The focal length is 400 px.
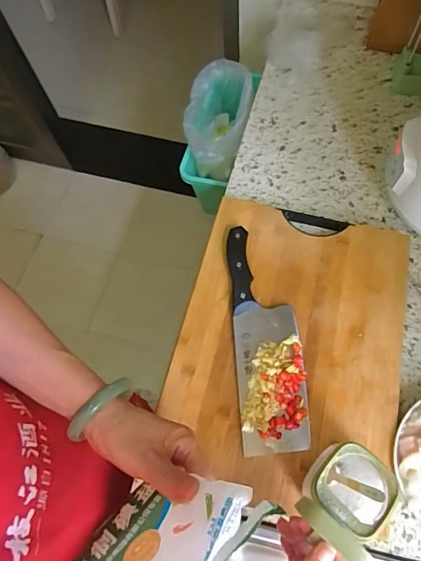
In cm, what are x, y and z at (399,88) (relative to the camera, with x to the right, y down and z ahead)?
(36.2, -36.3, 70.1)

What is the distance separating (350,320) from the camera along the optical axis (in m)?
0.526

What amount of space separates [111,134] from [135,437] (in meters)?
1.614

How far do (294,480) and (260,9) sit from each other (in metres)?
0.860

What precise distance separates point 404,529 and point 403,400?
0.477 ft

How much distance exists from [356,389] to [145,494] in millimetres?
288

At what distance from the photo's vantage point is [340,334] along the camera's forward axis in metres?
0.519

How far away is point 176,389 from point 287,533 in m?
0.201

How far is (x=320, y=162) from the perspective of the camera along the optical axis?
0.654m

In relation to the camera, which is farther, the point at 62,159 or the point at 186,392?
the point at 62,159

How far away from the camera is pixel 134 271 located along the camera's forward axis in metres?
1.483

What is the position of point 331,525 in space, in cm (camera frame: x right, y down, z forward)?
(9.4, 18.2, 29.3)

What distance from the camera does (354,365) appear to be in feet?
1.644

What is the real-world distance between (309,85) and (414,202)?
33.4 cm

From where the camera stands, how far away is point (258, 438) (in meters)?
0.473

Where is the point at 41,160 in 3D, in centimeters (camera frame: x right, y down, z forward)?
(-63.2, -47.0, 163.4)

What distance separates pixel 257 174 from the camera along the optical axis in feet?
2.144

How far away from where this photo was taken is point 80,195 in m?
1.584

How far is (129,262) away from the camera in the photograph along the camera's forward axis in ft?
4.912

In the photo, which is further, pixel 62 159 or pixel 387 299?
pixel 62 159
